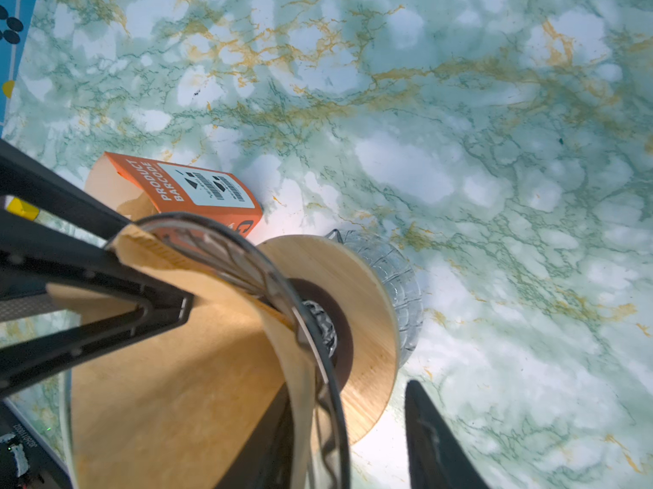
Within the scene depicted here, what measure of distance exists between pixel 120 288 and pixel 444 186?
0.20 metres

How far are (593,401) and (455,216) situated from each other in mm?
146

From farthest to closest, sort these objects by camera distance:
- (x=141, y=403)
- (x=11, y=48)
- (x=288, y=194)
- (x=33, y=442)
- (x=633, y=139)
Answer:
1. (x=11, y=48)
2. (x=33, y=442)
3. (x=288, y=194)
4. (x=633, y=139)
5. (x=141, y=403)

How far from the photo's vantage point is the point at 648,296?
6.59 inches

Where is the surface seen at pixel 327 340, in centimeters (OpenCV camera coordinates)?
(0.1, 4.2, 13.6)

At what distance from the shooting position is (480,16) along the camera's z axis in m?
0.20

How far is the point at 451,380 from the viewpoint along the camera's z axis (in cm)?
21.5

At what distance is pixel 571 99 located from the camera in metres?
0.18

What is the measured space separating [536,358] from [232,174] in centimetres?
28.9

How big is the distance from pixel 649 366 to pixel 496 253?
0.11 m

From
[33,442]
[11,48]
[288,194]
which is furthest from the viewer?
[11,48]

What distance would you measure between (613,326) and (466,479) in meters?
0.20

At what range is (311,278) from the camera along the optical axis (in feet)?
0.46

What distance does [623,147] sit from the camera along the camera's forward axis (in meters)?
0.17

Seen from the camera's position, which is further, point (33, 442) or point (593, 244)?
point (33, 442)

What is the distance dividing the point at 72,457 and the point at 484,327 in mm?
225

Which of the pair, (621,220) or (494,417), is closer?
(621,220)

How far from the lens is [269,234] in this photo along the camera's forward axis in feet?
0.90

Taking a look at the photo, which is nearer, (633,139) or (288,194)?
(633,139)

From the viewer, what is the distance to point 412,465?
0.246ft

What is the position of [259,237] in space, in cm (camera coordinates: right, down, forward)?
(-6.2, -0.7, 27.9)

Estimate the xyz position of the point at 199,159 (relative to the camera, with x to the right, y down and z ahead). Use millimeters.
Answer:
(-131, -84, 306)

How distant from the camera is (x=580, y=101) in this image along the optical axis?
0.585ft
